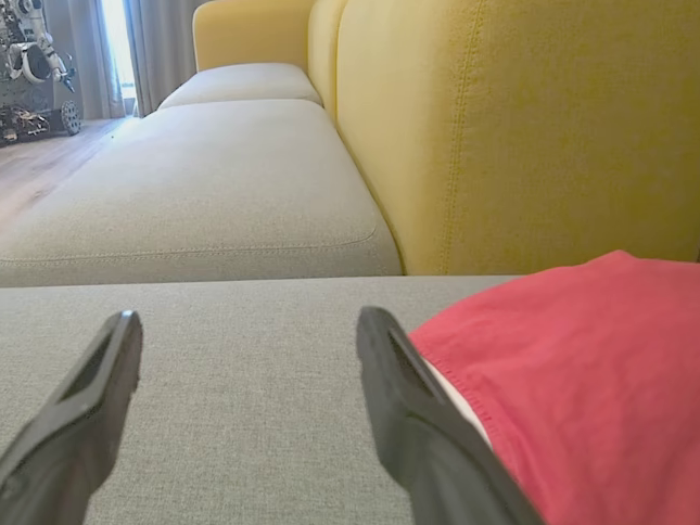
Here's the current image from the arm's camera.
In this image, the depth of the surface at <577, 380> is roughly 252 mm.
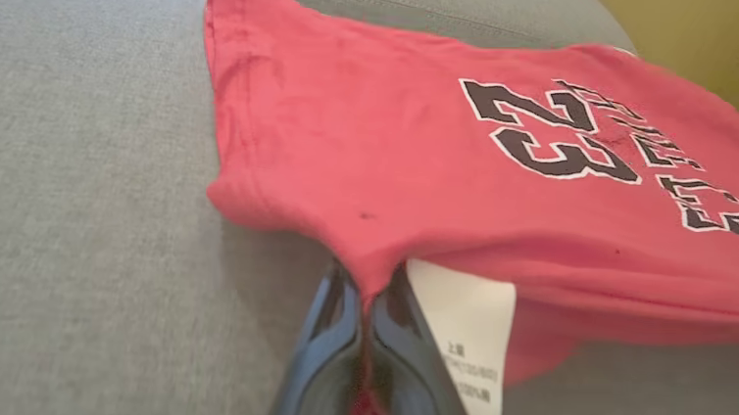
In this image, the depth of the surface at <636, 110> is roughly 329 mm.
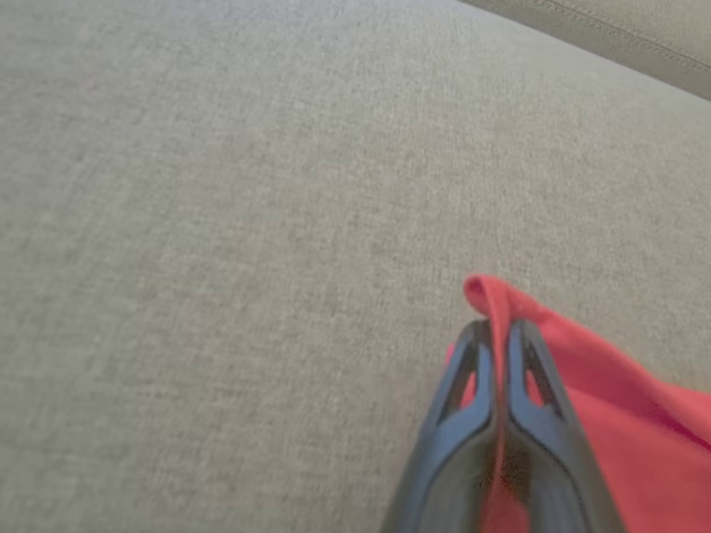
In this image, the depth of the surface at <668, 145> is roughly 251 mm.
